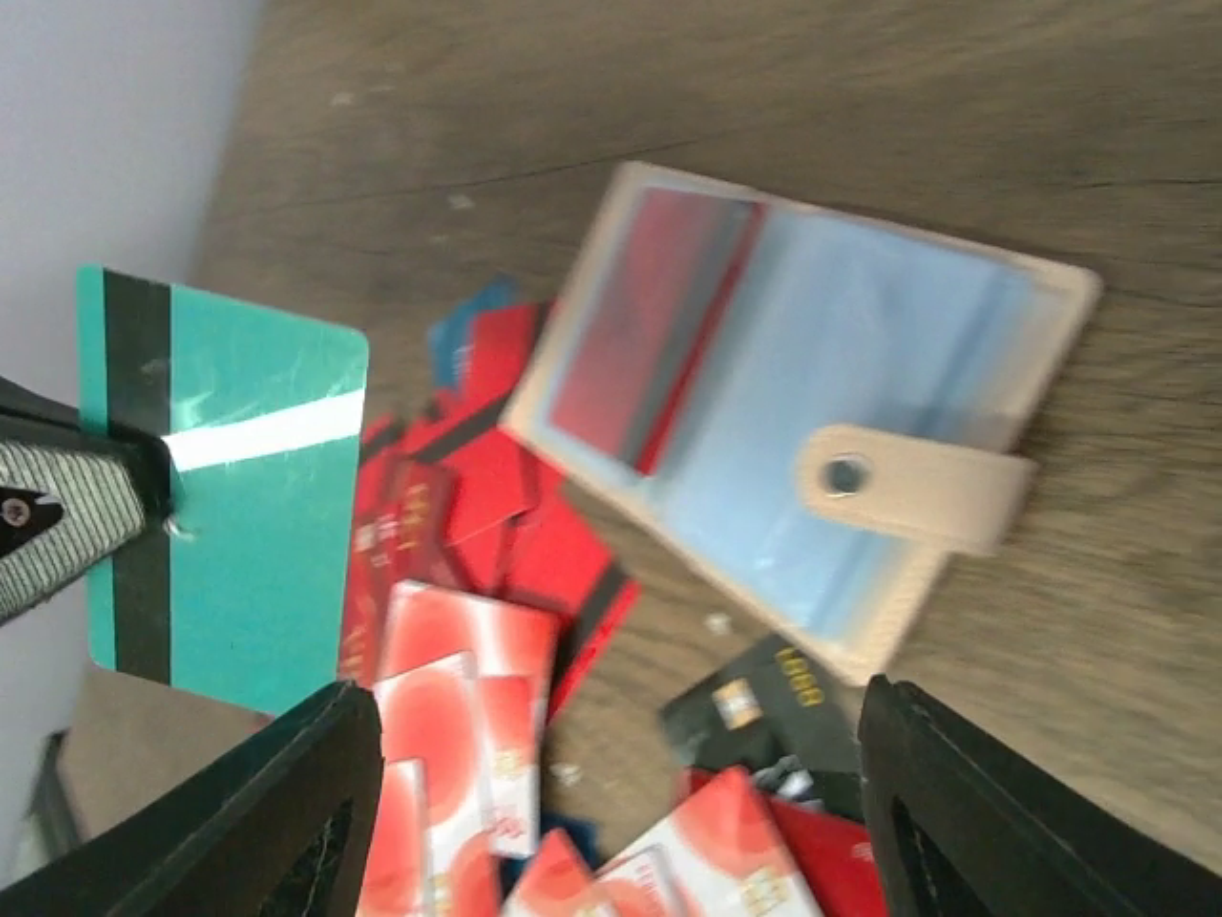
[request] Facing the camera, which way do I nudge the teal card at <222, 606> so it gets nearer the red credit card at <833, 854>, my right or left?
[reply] left
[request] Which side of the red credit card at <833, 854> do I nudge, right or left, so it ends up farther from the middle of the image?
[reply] left
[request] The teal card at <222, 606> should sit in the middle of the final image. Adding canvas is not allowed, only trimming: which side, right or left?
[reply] right
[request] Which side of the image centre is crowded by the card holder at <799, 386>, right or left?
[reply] right
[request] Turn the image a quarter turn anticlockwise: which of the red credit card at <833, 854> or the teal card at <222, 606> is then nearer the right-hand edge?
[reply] the red credit card
